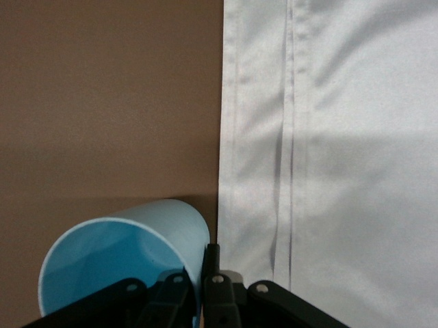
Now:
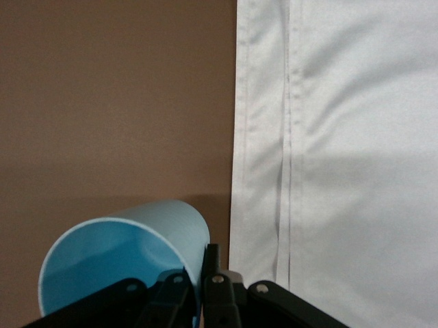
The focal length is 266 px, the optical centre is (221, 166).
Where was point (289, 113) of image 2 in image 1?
[291, 58]
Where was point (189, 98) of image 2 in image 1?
[165, 41]
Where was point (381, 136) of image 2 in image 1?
[408, 88]
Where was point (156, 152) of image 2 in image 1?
[125, 112]
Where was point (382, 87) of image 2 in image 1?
[412, 23]
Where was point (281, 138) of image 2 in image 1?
[281, 91]
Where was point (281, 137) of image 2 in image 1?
[281, 91]
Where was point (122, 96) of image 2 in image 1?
[80, 40]
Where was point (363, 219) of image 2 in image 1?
[383, 192]
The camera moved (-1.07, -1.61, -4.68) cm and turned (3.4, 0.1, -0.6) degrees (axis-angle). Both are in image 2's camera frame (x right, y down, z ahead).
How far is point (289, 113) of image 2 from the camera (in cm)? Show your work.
Same point in image 1: (291, 58)
Lens distortion: small
Corrected for the turn = (291, 58) rotated by (-3.4, -0.1, 0.6) degrees = (290, 77)
Disparity in y = 77 − 113 = -36 px
Pixels from centre = 77 − 166 = -89 px
Depth = (focal length × move down − pixels from centre × move ahead) / disparity = (266 × (-1.61) − (-89) × (-4.68)) / (-36) = (-428.26 − 416.52) / (-36) = -844.78 / (-36) = 23.5 cm
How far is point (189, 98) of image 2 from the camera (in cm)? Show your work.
Same point in image 1: (165, 41)
Lens distortion: small
Corrected for the turn = (165, 41) rotated by (-3.4, -0.1, 0.6) degrees = (167, 59)
Disparity in y = 59 − 98 = -39 px
Pixels from centre = 59 − 166 = -107 px
Depth = (focal length × move down − pixels from centre × move ahead) / disparity = (266 × (-1.61) − (-107) × (-4.68)) / (-39) = (-428.26 − 500.76) / (-39) = -929.02 / (-39) = 23.8 cm
